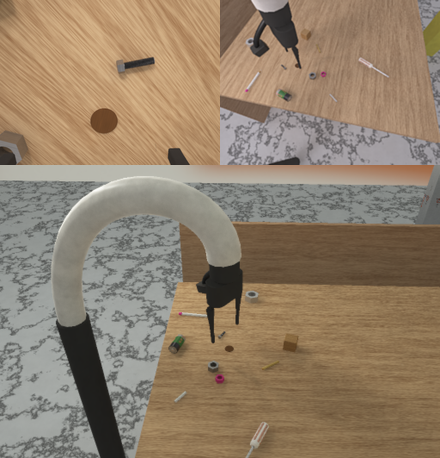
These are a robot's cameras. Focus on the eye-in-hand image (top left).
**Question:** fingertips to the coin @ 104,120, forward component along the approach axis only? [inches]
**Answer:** About 2.1 in along the axis.

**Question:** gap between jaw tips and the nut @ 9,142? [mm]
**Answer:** My estimate: 81 mm.

